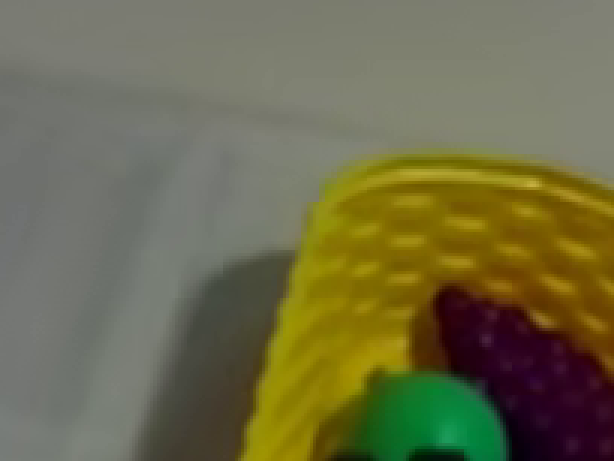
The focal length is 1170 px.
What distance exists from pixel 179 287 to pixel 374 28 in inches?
6.89

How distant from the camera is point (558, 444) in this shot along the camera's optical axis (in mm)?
488

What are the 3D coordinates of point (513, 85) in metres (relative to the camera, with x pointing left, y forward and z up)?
(-0.113, 0.633, 0.080)

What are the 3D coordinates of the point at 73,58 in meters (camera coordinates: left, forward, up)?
(0.137, 0.671, 0.100)

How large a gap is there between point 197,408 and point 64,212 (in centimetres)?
14.3

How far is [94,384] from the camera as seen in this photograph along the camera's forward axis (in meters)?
0.542

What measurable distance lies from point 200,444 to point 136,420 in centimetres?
3.2

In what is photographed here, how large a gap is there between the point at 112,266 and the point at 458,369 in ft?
0.611

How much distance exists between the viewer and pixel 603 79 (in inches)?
24.45

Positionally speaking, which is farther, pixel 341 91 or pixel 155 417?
pixel 341 91

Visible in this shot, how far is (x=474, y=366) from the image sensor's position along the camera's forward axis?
52.0cm

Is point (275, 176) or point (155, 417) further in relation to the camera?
point (275, 176)

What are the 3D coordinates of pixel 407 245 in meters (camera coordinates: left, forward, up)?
(-0.046, 0.537, -0.007)

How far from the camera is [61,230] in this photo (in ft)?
1.988

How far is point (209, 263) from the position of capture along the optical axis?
59.8 centimetres

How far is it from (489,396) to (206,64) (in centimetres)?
26.4

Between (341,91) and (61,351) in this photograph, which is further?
(341,91)

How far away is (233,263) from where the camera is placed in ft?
1.966

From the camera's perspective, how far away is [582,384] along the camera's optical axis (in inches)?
20.14

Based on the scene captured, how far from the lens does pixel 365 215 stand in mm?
511
